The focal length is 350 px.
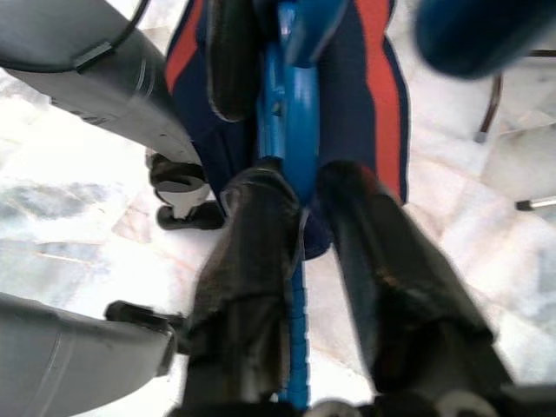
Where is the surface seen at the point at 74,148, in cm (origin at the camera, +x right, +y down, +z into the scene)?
(-49.2, -13.6, 84.0)

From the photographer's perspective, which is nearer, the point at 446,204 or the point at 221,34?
the point at 221,34

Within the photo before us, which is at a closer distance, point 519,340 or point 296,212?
point 296,212

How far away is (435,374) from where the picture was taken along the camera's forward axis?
6.7 cm

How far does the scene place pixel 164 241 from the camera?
0.75 m

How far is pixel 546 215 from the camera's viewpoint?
0.86 meters

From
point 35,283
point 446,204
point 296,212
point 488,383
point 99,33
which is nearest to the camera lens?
point 488,383

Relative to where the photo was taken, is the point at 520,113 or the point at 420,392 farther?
the point at 520,113

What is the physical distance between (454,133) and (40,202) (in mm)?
1051

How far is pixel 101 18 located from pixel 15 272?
2.306 feet

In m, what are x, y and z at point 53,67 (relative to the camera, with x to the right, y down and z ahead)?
(-0.151, -0.093, 0.233)

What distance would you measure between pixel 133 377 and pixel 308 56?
330 millimetres

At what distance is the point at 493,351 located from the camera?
6.9 cm

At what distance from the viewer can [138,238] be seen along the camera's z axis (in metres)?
0.75

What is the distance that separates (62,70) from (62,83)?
11 mm

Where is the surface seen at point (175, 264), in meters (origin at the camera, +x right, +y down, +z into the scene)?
(-0.214, 0.123, 0.733)

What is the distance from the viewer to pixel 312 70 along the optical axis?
91mm

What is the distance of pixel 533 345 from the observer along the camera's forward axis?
75.3 centimetres

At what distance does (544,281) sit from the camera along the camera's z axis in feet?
2.63

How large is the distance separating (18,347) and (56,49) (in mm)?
192

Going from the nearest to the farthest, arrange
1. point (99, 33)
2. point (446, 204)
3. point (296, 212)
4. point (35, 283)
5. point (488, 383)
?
1. point (488, 383)
2. point (296, 212)
3. point (99, 33)
4. point (35, 283)
5. point (446, 204)

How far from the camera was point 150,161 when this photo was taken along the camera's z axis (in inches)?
16.56

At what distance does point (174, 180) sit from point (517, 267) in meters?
0.81
